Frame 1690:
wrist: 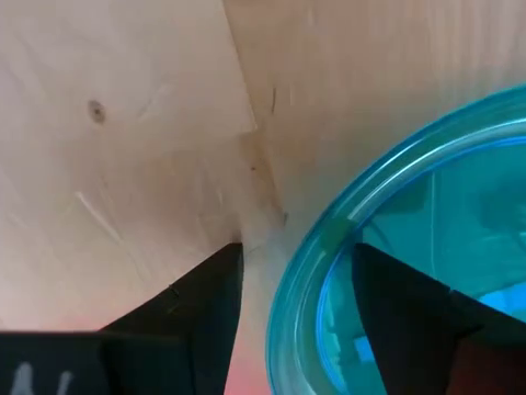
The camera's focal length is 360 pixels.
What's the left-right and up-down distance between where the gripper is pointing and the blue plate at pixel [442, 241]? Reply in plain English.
Shift it 4.5 centimeters to the right and 0.4 centimeters up.

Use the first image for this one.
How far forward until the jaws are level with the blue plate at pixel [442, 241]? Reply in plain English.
Roughly 0.6 centimeters.

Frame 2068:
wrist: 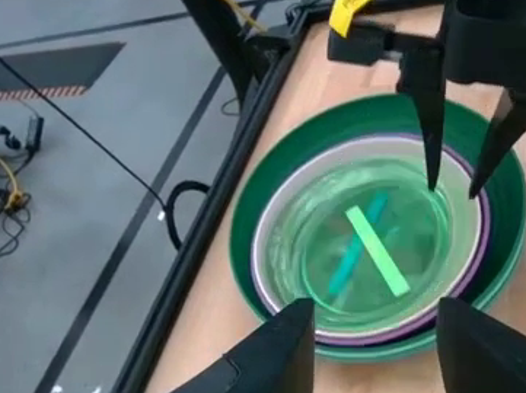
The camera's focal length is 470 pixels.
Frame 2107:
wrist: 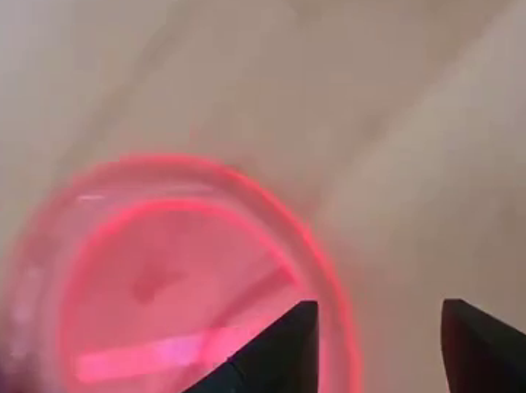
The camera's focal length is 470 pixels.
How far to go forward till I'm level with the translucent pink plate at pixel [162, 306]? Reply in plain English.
Approx. 7.6 centimeters.

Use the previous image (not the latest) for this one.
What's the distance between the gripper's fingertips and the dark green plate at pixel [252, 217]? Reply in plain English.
The dark green plate at pixel [252, 217] is 34.7 centimeters away.

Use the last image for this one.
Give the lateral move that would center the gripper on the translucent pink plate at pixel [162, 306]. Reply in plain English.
Close to 8.0 centimeters to the left.

